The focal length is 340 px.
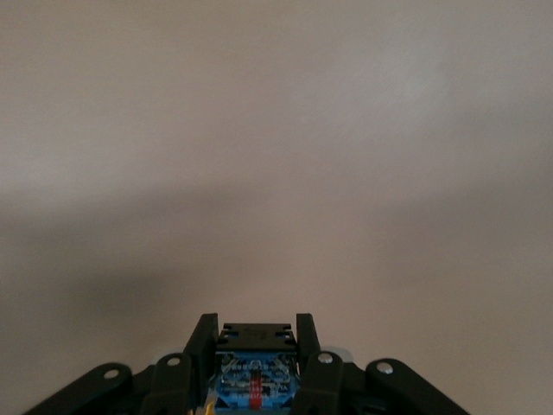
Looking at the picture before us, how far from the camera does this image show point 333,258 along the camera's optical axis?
1.271 feet

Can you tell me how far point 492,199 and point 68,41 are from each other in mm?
488

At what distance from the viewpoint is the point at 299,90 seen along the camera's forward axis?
1.160 feet

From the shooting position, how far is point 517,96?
36.0cm

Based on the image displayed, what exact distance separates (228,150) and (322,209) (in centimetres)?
12.3

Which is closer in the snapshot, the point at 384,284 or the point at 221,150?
the point at 221,150

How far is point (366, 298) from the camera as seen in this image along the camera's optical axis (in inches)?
15.64

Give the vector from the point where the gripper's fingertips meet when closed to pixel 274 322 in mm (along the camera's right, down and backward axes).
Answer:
(6, 75, -235)

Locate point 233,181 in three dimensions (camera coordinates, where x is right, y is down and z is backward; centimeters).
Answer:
(-4.9, -3.0, -36.9)

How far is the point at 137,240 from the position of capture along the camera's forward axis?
0.38 metres

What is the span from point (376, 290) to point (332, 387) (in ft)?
1.05

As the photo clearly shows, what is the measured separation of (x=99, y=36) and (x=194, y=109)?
4.64 inches

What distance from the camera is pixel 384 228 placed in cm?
38.3

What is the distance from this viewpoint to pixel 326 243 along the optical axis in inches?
15.13

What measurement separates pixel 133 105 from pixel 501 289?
18.62 inches

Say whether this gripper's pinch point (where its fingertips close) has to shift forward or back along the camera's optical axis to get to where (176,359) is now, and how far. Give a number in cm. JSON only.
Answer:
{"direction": "back", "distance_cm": 4.8}

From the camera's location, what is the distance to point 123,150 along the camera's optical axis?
1.176 feet

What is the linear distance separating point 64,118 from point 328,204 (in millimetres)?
298

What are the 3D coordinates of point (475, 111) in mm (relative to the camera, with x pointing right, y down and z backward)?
(215, -106, -362)

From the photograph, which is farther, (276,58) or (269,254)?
(269,254)

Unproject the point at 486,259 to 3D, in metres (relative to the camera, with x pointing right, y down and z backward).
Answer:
(0.246, 0.060, -0.393)

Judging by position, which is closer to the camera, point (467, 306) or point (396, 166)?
point (396, 166)

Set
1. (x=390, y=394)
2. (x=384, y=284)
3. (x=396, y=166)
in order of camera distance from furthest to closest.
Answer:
(x=384, y=284)
(x=396, y=166)
(x=390, y=394)

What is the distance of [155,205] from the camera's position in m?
0.37

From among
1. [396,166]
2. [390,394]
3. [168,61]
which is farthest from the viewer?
[396,166]

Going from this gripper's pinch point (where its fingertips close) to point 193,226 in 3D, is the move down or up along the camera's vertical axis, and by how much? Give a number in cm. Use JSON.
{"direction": "up", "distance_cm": 3.9}

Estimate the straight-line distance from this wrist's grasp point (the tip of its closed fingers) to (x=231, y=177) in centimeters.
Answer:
22.8
